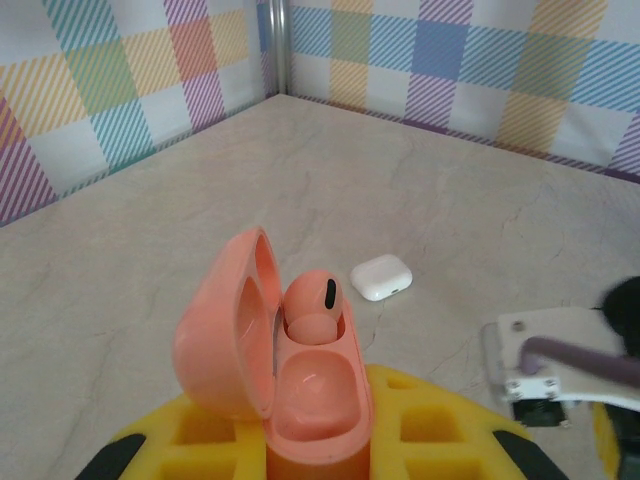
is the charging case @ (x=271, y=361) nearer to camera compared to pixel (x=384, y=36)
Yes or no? Yes.
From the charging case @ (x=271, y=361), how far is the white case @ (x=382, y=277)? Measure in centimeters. approx 32.3 centimeters
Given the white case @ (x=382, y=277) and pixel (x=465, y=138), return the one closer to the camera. The white case @ (x=382, y=277) is nearer.
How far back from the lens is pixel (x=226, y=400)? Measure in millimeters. Somewhere near 60 millimeters.
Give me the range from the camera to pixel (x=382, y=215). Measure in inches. About 19.8 inches.
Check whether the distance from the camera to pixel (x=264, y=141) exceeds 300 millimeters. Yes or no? Yes.
